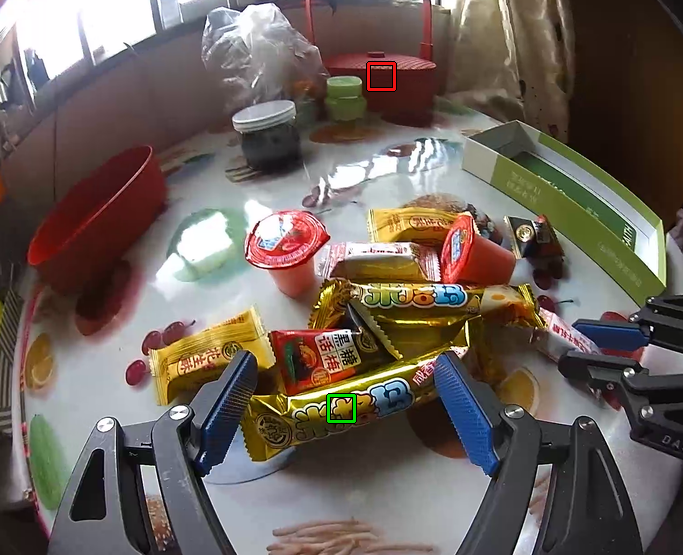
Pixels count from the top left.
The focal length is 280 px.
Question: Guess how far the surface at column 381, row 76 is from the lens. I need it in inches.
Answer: roughly 13.1 in

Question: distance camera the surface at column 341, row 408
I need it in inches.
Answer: roughly 4.4 in

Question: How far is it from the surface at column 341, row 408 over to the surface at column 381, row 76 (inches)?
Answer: roughly 16.5 in

